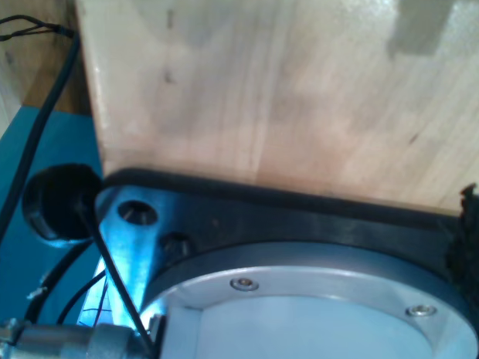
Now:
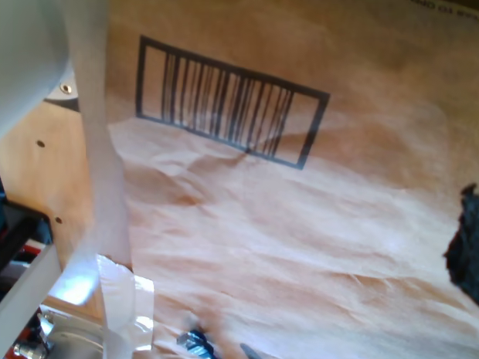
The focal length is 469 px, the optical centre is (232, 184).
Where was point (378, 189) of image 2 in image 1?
out of view
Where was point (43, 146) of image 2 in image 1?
out of view
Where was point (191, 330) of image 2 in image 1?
out of view
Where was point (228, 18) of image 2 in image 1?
out of view
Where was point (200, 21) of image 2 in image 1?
out of view
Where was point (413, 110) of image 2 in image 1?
out of view
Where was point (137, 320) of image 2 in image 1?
out of view
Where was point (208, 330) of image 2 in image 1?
out of view
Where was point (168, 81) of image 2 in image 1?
out of view
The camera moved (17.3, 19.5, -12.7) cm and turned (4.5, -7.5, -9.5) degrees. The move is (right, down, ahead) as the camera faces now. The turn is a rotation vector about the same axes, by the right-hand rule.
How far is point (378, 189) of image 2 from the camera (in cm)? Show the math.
Same point in image 1: out of view, so can't triangulate
Depth ≈ 20.0 cm
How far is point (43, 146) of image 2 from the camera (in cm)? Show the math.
Same point in image 1: out of view, so can't triangulate
Depth ≈ 41.1 cm
